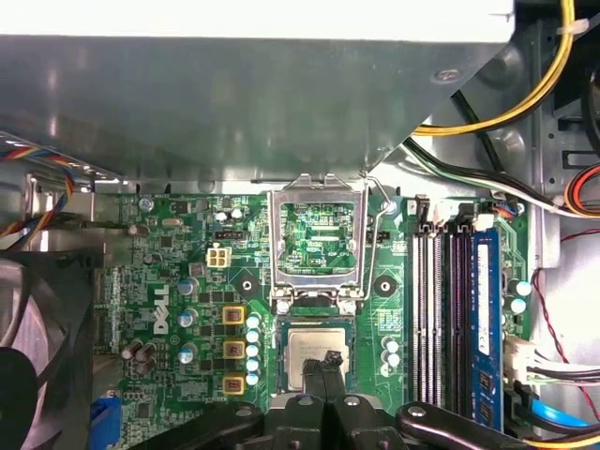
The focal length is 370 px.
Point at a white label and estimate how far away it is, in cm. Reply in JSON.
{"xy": [482, 248], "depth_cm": 18.4}
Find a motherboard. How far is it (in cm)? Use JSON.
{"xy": [194, 322], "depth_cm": 20.0}
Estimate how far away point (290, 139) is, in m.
0.126
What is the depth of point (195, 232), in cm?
20.2
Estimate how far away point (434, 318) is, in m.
0.198
